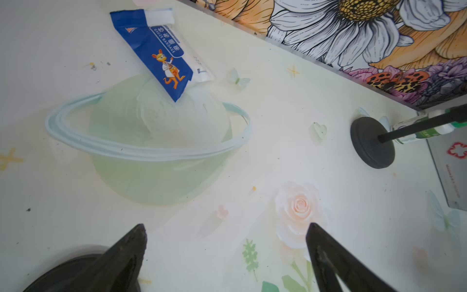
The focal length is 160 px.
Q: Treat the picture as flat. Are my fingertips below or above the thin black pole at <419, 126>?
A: In the picture, the fingertips are below the thin black pole at <419, 126>.
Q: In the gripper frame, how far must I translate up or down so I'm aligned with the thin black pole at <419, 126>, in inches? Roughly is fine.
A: The gripper's vertical error to the thin black pole at <419, 126>, expressed in its own frame, is 1 inch down.
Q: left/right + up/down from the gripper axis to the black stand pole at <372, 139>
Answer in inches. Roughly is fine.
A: The gripper should go 13 inches right and 3 inches down.
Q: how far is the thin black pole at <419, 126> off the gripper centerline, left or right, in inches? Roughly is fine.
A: From here, 14 inches right.
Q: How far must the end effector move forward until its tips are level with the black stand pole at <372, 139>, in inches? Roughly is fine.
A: It's 11 inches.
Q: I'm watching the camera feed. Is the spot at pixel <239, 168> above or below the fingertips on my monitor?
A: In the shot, the spot at pixel <239, 168> is above the fingertips.
